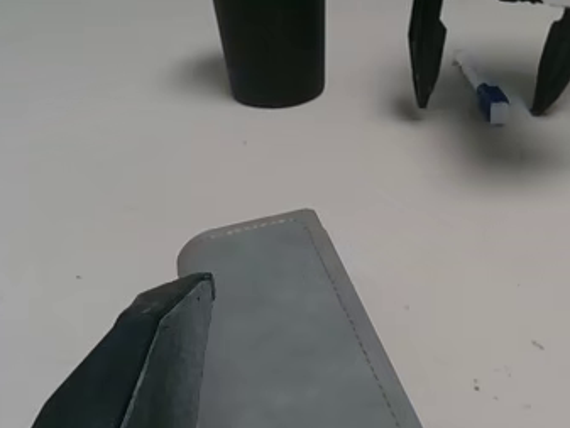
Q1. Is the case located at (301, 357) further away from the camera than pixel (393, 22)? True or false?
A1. False.

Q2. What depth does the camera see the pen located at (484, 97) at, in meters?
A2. Approx. 0.404 meters.

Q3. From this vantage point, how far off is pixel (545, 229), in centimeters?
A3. Approx. 29.7 centimeters.

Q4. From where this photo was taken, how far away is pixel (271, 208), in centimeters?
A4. Approx. 33.5 centimeters.

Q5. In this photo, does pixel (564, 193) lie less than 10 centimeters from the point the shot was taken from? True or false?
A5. False.

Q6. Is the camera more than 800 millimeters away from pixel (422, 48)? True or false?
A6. False.

